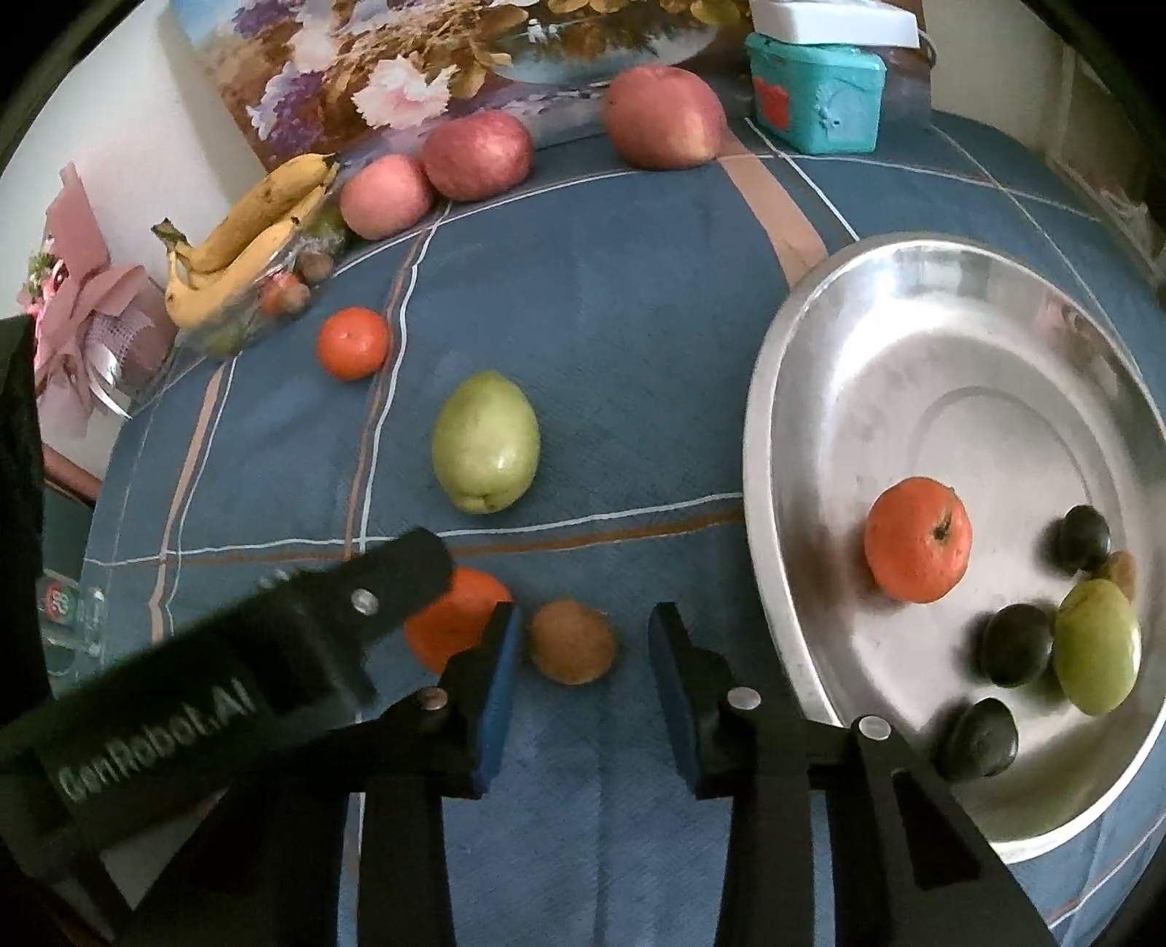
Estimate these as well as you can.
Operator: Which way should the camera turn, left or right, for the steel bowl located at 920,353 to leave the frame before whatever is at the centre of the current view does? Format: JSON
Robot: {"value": "left"}
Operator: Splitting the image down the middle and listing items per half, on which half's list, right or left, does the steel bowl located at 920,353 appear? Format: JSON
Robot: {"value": "right"}
